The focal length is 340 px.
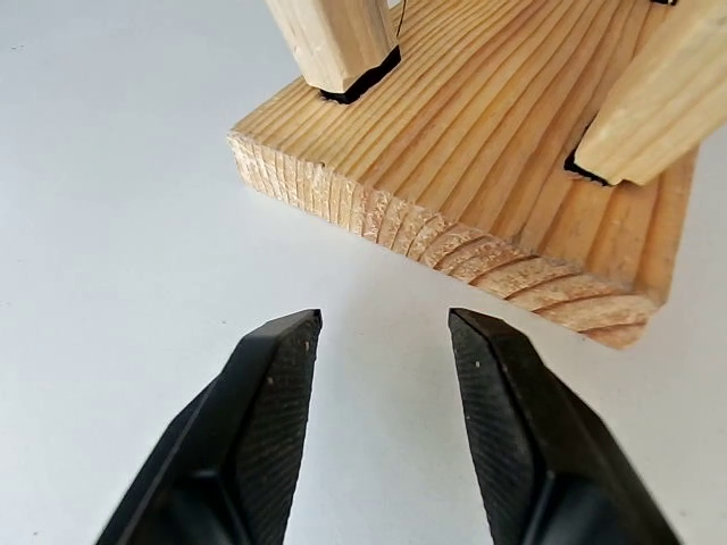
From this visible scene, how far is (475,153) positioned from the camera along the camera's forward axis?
13.0cm

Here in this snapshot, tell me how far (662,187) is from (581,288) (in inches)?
1.95

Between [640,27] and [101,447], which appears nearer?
[101,447]

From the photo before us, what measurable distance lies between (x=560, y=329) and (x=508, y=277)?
0.026m

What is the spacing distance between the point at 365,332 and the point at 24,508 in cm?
11.3

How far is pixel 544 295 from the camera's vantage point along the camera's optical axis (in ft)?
0.381

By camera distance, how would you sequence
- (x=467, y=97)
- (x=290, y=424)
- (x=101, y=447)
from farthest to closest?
(x=467, y=97), (x=101, y=447), (x=290, y=424)

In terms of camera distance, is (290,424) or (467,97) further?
(467,97)

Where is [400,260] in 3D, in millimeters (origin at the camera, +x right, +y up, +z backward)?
(11, 14, -138)

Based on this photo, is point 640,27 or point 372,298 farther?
point 640,27

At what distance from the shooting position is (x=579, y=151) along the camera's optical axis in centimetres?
11.9

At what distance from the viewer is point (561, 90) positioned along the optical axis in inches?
5.87

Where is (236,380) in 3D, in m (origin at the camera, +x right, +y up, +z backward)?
(-0.025, -0.016, -0.063)

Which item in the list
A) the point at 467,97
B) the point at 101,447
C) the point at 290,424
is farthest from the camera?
the point at 467,97

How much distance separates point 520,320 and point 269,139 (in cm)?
12.1

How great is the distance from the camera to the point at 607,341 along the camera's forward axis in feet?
0.379

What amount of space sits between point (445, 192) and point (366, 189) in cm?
2.8

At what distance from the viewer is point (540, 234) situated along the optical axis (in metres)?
0.109

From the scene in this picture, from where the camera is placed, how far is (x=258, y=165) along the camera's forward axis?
148mm

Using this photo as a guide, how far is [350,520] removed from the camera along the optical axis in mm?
92

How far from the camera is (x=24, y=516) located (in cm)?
9.7

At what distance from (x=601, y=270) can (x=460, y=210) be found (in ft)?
0.150

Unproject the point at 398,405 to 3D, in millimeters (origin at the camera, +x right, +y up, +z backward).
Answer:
(8, -35, -106)
